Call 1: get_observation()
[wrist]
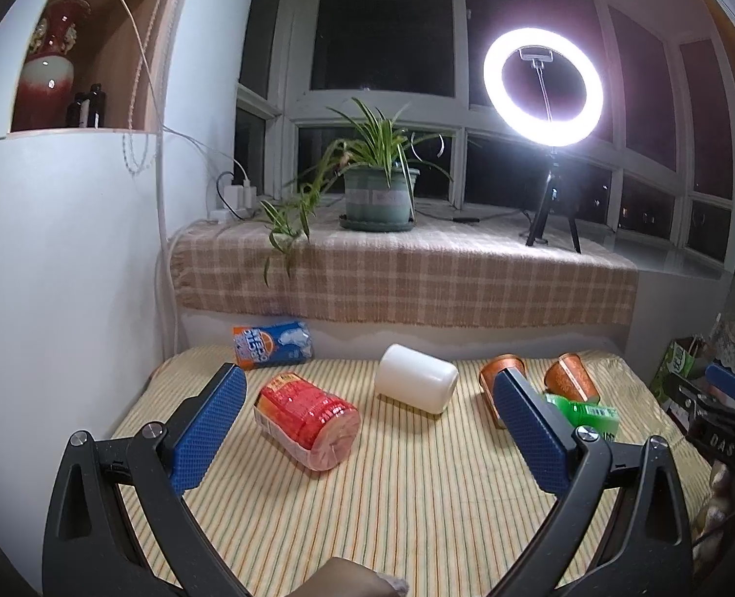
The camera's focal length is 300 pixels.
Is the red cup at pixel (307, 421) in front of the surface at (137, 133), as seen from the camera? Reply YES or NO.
YES
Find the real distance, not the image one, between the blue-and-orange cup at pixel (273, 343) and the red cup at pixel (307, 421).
Roughly 20.0 cm in a straight line.
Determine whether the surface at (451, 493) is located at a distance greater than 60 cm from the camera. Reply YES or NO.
NO
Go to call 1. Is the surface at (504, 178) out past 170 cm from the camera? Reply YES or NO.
NO
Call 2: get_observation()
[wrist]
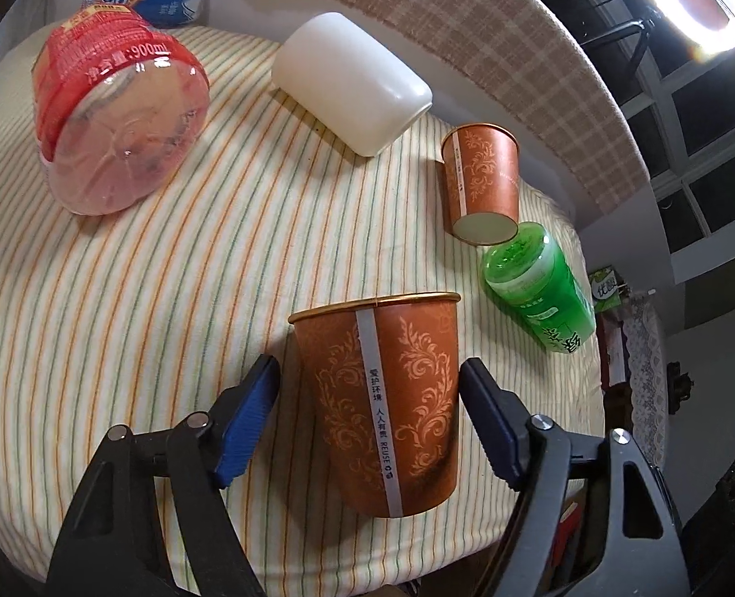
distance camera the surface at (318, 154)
I'd estimate 18.0 cm.
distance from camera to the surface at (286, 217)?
Its depth is about 15.5 cm.
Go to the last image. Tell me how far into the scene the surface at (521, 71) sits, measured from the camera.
Roughly 22.2 cm.
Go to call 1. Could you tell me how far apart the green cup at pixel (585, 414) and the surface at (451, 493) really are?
Straight line: 18.6 cm.
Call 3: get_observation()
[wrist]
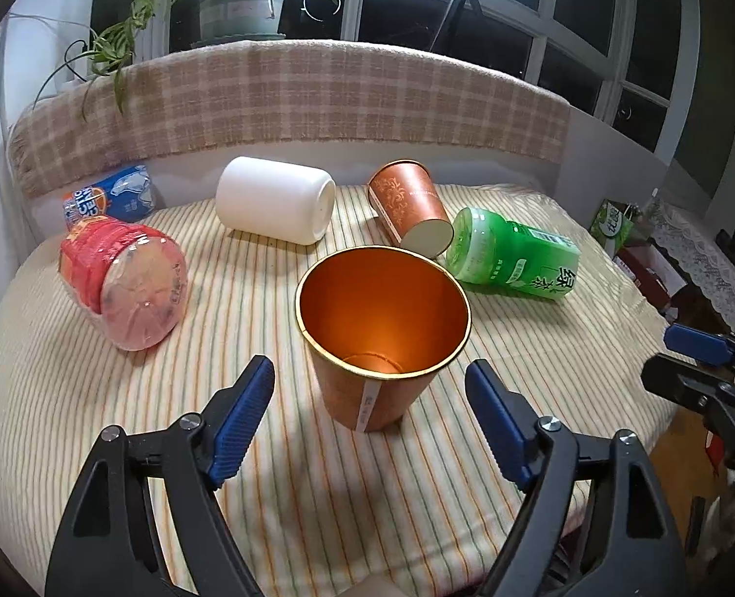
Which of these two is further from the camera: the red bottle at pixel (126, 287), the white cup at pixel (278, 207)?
It would be the white cup.
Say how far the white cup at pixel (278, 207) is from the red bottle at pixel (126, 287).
approx 13.8 cm
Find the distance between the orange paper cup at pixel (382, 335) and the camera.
17.2 cm.
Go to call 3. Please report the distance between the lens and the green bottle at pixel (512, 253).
The camera is 22.1 cm from the green bottle at pixel (512, 253).
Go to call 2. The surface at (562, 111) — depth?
It's roughly 25.7 cm from the lens.
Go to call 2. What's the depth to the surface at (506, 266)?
Approximately 20.7 cm.
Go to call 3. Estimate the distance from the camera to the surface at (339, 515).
The camera is 12.3 cm from the surface at (339, 515).
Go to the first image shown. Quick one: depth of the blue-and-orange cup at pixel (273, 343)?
Roughly 43.9 cm from the viewpoint.
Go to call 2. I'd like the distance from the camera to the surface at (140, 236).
Estimated at 11.0 cm.
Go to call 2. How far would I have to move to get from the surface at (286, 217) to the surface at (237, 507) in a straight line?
Straight line: 14.8 cm.
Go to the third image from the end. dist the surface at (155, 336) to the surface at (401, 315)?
I get 43.9 cm.
